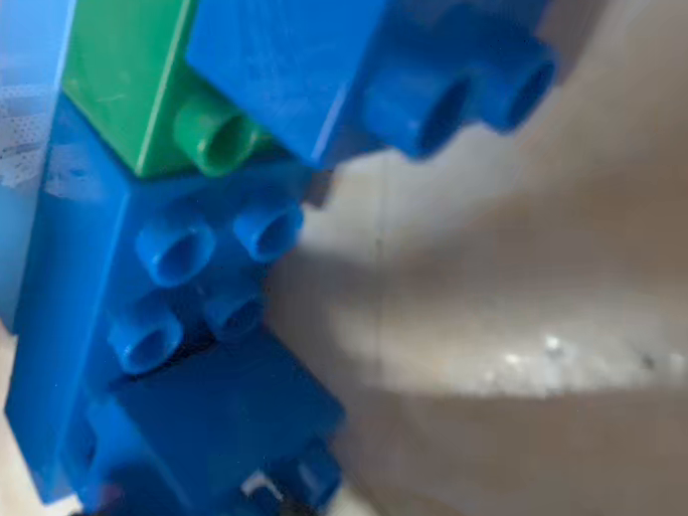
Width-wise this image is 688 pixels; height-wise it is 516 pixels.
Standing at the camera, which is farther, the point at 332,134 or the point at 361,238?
the point at 361,238

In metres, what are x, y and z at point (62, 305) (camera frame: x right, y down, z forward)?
(-0.040, 0.006, 0.091)

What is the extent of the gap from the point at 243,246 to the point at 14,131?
39 mm

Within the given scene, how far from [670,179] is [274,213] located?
42 millimetres

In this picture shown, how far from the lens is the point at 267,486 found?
97 millimetres

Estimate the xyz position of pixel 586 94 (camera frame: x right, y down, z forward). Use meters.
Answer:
(0.024, -0.016, 0.077)

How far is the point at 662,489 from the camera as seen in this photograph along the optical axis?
0.278 ft

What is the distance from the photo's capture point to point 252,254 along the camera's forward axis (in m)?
0.09

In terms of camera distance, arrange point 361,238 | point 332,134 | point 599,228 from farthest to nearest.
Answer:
1. point 361,238
2. point 599,228
3. point 332,134

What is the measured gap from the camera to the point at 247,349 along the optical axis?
0.11 m

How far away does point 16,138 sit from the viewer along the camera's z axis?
9.2cm

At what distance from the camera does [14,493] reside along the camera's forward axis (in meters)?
0.20

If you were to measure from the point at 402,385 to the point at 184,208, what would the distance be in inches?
1.60

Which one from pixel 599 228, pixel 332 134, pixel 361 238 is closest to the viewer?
pixel 332 134

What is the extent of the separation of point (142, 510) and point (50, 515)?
12.0cm

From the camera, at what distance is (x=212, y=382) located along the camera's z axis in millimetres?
99

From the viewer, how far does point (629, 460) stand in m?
0.09

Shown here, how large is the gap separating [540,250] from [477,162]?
0.01 m

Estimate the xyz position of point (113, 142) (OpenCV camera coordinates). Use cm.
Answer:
(-2.8, -1.3, 7.7)

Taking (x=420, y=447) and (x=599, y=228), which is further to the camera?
(x=420, y=447)

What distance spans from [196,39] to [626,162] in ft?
0.15

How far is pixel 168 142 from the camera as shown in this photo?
0.07m
